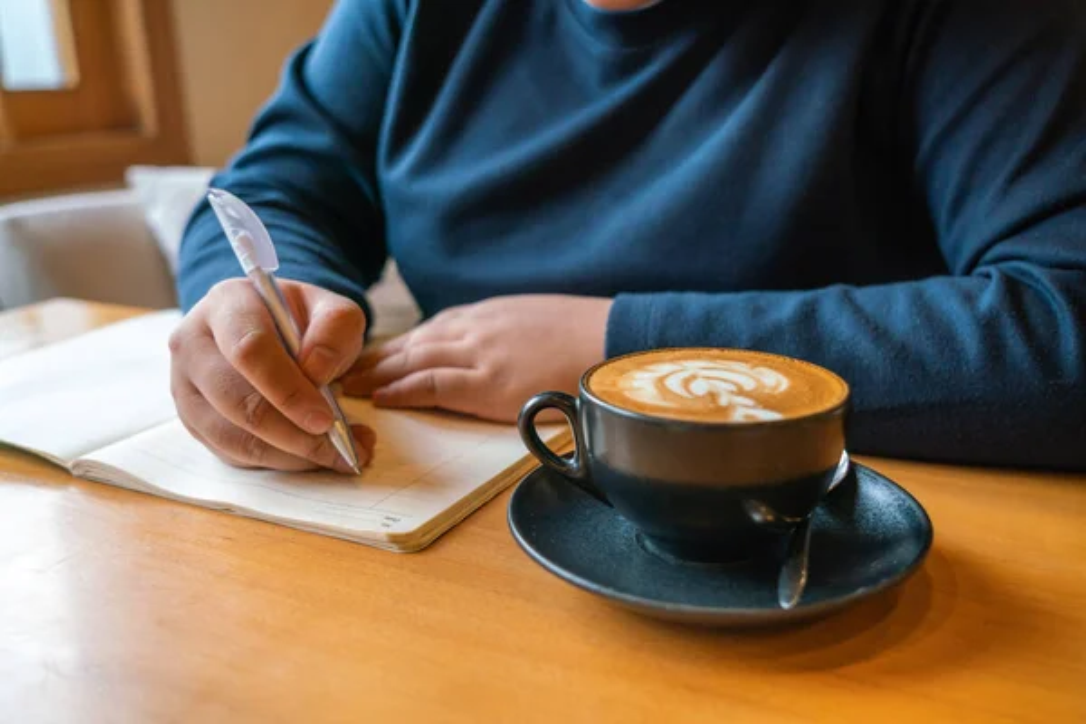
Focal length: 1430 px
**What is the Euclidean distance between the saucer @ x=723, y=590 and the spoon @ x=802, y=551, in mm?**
35 millimetres

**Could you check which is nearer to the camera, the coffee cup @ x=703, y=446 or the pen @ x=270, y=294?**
the coffee cup

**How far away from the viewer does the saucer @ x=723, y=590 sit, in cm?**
50.1 centimetres

